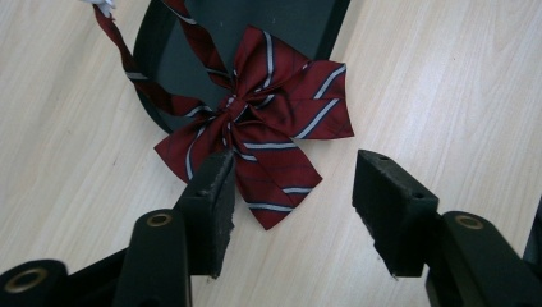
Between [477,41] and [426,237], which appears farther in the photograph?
[477,41]

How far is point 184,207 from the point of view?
72mm

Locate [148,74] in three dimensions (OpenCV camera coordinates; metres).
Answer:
(-0.109, -0.070, 0.245)

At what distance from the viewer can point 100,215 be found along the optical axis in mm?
239

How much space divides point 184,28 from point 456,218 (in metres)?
0.156

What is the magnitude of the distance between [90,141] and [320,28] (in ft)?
0.755

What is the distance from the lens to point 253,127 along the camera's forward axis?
20.6 centimetres

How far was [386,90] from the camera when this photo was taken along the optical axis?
0.242 metres

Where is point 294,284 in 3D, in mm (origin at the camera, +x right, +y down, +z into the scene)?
(19, 106, 225)

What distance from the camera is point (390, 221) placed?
7.9cm

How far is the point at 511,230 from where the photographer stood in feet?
0.735

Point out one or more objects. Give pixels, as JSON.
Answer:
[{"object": "striped burgundy bow tie", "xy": [256, 137]}]

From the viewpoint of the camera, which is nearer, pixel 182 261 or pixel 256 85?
pixel 182 261

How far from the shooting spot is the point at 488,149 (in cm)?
23.2

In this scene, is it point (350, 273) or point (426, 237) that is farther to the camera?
point (350, 273)

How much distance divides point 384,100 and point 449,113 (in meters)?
0.056

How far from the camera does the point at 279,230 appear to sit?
0.231 meters

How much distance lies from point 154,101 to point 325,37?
162mm
